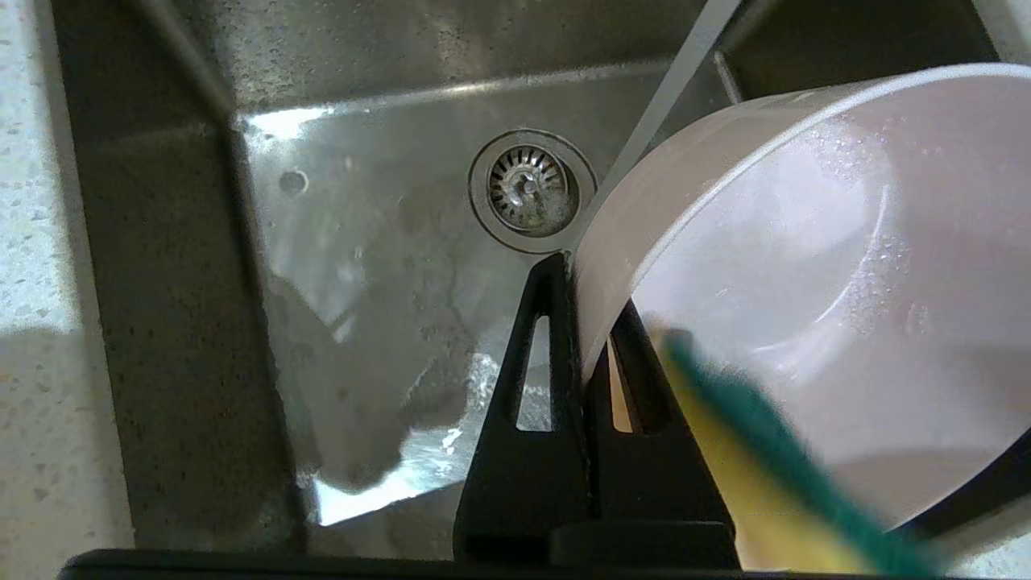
Operator: the drain near column 532, row 178, width
a) 19.8 centimeters
b) 9.9 centimeters
Robot: b
